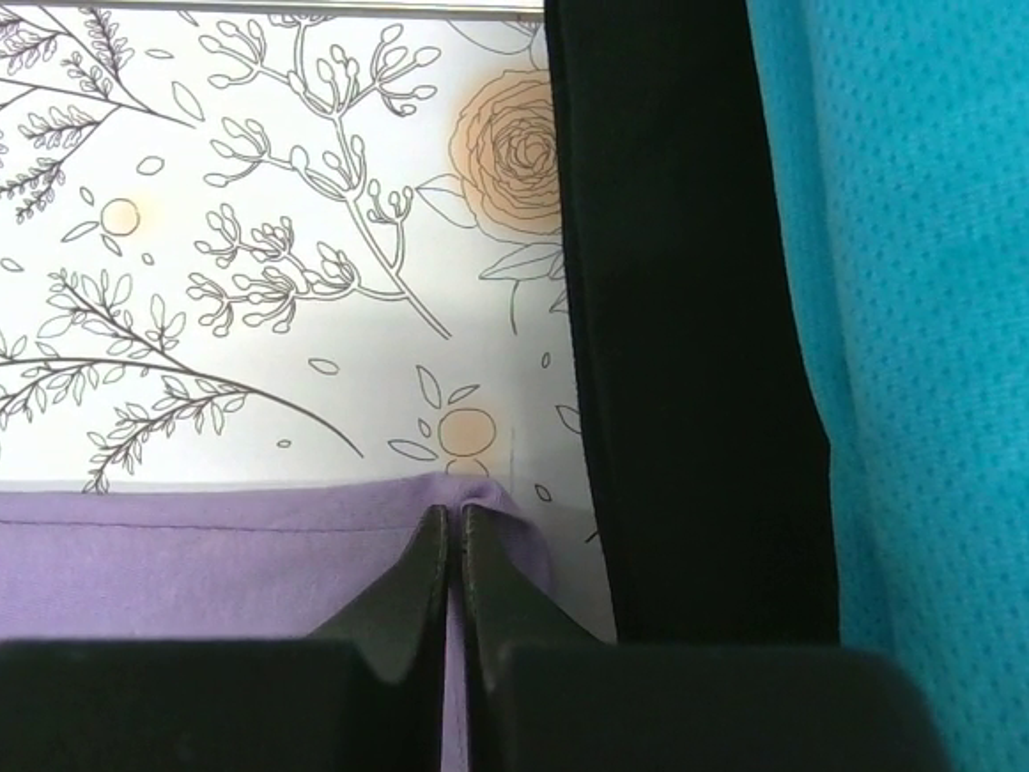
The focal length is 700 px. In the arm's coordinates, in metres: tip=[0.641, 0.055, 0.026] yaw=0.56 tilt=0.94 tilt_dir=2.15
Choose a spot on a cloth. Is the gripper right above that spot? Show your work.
Cloth: pixel (897, 101)
Where the gripper would land: (457, 520)
Gap right in the image ≈ 0.044 m
Gap up in the image ≈ 0.044 m
Image right, in the arm's axes = (cos(yaw), sin(yaw)) = (cos(0.56), sin(0.56)) = (0.847, 0.531)
Image up, in the arm's axes = (-sin(yaw), cos(yaw)) = (-0.531, 0.847)
Move = gap right * image right + gap up * image up = 0.044 * (0.847, 0.531) + 0.044 * (-0.531, 0.847) = (0.014, 0.061) m
New position = tip + move = (0.641, 0.055) + (0.014, 0.061) = (0.655, 0.116) m
Length of the move = sqrt(0.014^2 + 0.061^2) = 0.063 m
Lined up (within 0.02 m)? 0.063 >= 0.02, so no
